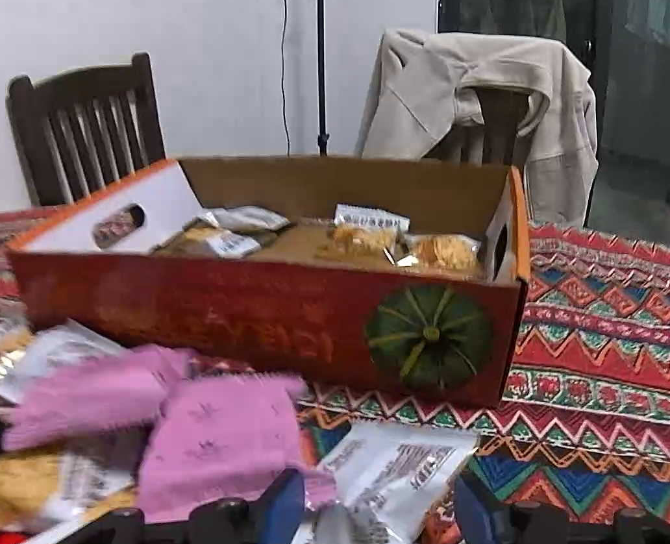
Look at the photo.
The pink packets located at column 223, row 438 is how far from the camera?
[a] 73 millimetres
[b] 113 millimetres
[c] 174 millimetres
c
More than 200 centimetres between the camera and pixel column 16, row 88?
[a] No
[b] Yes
a
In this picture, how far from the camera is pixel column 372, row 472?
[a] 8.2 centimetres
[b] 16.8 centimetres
b
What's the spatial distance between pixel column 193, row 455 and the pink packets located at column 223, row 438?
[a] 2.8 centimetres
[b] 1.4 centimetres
b
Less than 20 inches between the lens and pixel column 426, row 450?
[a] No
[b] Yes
b
